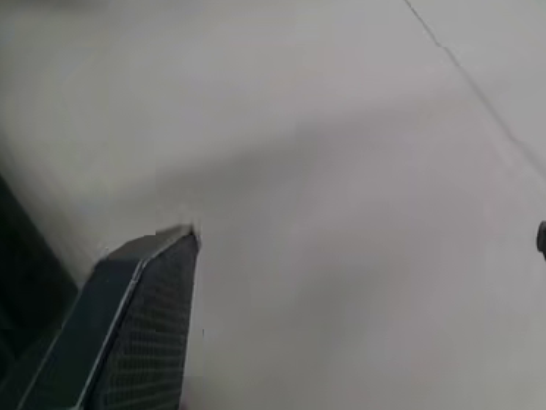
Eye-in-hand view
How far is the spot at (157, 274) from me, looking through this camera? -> Around 80 mm
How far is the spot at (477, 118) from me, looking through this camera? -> Around 327 mm
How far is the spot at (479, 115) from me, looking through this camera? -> Around 329 mm
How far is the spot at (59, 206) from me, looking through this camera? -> Around 237 mm
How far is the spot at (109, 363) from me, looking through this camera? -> Around 63 mm
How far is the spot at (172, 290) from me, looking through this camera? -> Around 87 mm
